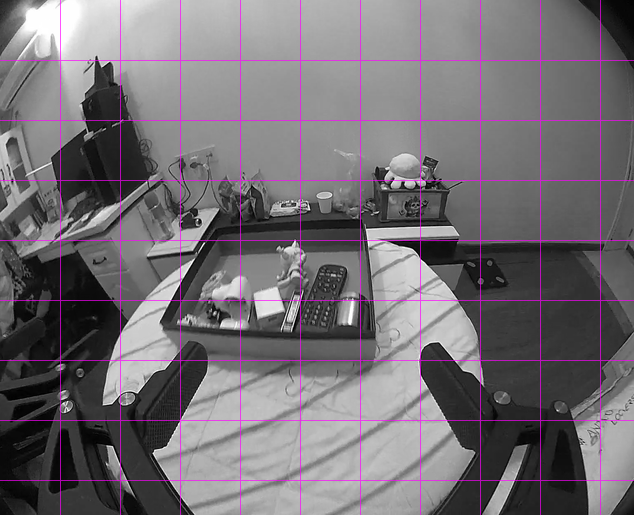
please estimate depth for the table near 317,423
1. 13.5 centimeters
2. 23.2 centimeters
2
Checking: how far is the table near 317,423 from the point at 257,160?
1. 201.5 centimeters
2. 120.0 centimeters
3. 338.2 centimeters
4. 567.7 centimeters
2
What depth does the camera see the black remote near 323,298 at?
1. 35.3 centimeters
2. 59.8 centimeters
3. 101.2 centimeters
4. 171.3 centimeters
1
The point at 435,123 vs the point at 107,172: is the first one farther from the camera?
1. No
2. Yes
2
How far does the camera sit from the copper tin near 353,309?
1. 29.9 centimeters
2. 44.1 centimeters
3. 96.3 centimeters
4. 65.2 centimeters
1
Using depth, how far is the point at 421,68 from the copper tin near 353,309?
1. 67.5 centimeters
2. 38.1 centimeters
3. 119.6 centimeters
3
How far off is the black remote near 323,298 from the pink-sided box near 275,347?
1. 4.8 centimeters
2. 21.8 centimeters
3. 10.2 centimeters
3
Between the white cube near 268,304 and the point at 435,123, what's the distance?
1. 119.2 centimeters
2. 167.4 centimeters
1
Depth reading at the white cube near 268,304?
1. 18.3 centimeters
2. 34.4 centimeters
2
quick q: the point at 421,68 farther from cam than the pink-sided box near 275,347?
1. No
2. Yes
2
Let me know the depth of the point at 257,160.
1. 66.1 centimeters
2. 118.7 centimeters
2
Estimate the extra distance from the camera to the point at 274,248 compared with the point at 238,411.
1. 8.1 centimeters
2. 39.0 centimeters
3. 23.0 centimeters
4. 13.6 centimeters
3
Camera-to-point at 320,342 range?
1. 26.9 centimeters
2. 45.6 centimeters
1
